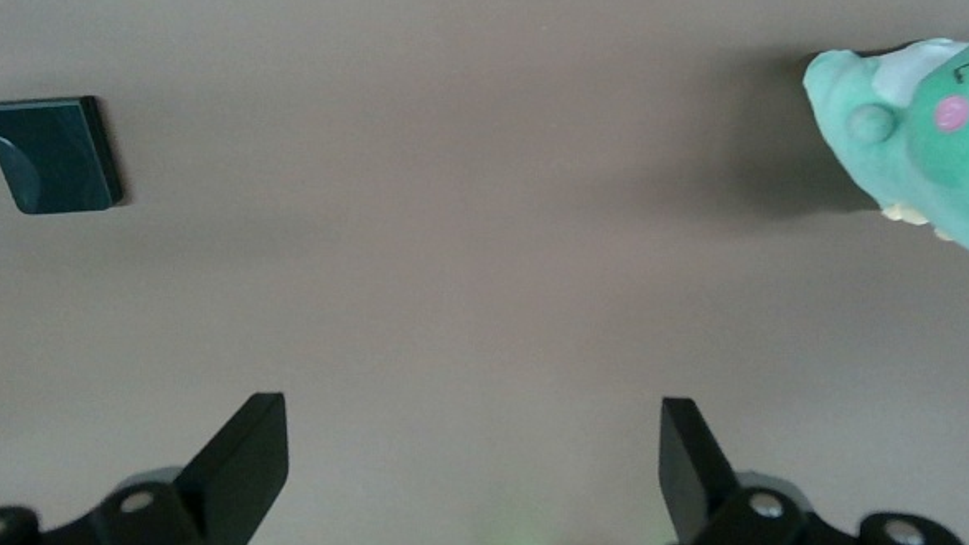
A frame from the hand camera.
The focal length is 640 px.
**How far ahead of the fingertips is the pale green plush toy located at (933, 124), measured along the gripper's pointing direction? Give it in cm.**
Still 16.3 cm.

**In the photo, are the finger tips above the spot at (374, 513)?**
Yes.

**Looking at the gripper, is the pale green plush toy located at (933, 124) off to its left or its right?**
My answer: right.

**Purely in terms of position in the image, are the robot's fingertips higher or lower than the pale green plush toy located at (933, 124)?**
In the image, the robot's fingertips appear lower than the pale green plush toy located at (933, 124).

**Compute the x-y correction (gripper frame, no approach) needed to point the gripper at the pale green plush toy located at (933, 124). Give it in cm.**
Move the gripper 22.1 cm right and 7.0 cm up.

